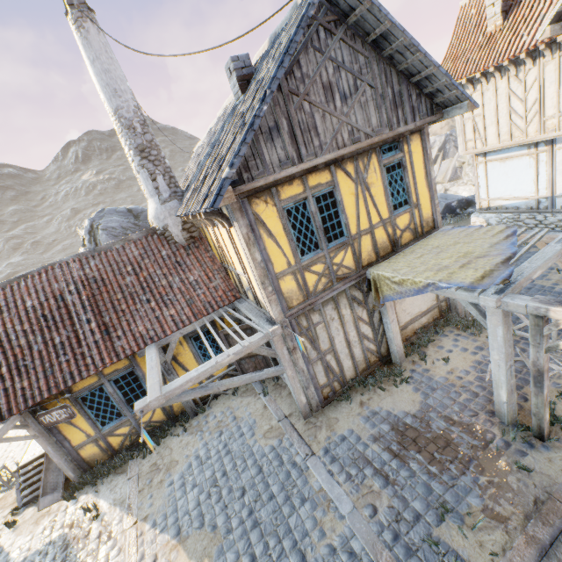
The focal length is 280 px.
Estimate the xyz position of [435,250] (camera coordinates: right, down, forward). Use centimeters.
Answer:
(376, -74, 682)

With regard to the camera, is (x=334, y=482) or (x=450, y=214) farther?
(x=450, y=214)

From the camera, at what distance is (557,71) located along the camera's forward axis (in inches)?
363

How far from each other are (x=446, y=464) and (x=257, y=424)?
458 cm

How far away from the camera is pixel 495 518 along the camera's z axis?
450cm

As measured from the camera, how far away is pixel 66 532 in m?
6.82

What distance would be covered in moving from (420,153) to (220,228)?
5.68m

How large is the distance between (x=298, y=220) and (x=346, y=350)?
12.5ft

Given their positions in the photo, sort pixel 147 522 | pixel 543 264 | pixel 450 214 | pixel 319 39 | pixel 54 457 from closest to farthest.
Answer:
pixel 543 264 → pixel 319 39 → pixel 147 522 → pixel 54 457 → pixel 450 214

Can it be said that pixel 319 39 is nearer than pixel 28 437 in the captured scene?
Yes

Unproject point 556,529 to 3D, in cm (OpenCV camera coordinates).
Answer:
(404, 365, 412)

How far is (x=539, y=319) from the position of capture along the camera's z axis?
432 centimetres

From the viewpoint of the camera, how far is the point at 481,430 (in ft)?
18.9

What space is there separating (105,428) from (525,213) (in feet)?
58.4

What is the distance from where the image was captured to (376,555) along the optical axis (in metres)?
4.57

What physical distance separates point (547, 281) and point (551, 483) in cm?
713

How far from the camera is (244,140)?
15.1ft

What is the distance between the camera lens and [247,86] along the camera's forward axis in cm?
688

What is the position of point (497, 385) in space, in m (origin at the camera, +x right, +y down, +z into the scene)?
(4.23, 2.03, 5.49)

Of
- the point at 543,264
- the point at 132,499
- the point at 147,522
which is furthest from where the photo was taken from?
the point at 132,499

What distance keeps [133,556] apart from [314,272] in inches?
279

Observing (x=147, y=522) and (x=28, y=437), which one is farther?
(x=28, y=437)

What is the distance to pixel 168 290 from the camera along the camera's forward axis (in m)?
8.86
